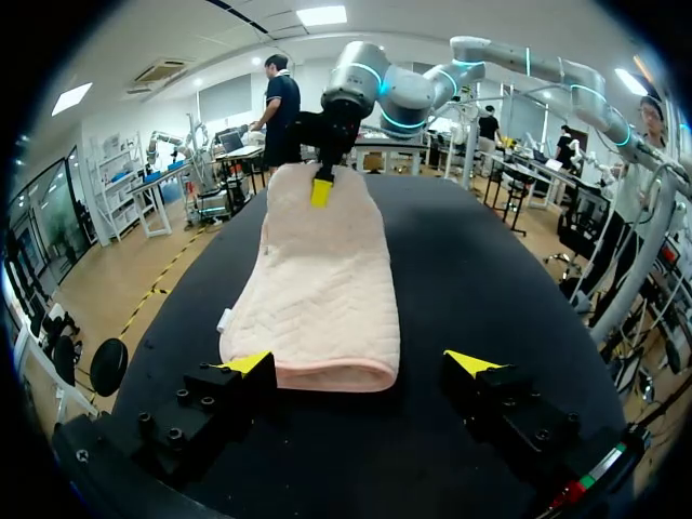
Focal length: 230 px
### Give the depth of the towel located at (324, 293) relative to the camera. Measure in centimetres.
24.2

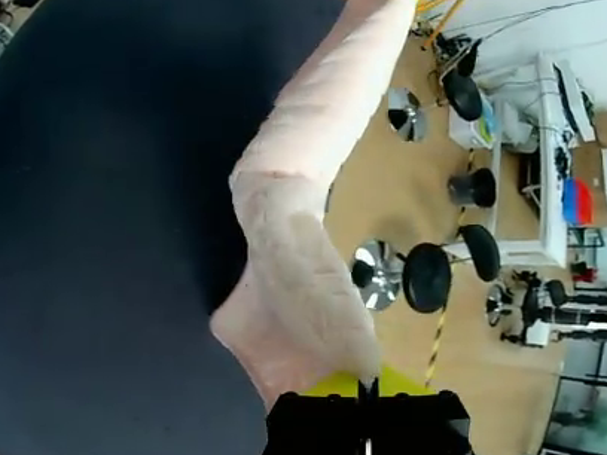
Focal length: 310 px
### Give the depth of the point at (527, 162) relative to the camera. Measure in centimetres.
211.2

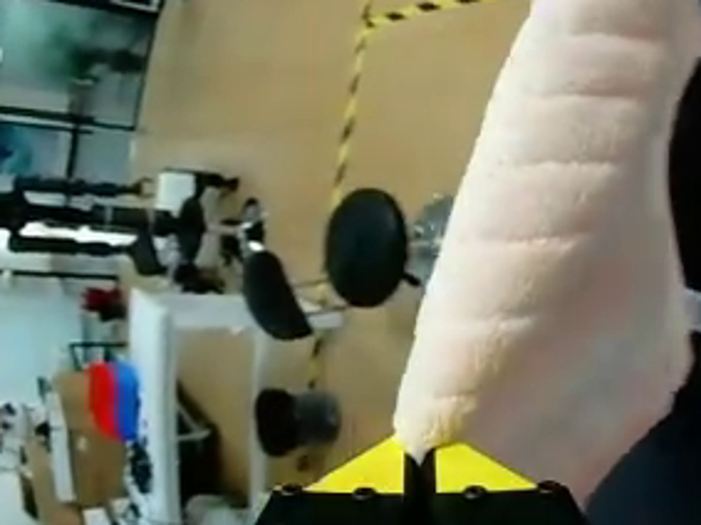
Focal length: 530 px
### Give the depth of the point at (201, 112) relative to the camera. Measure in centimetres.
292.4

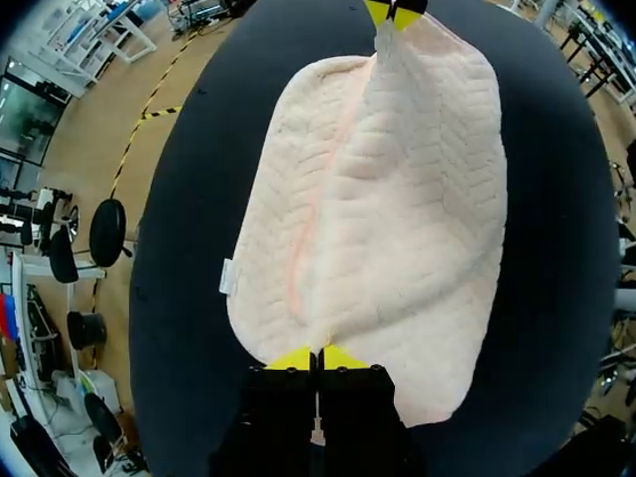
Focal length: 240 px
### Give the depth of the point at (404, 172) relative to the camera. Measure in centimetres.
16.3

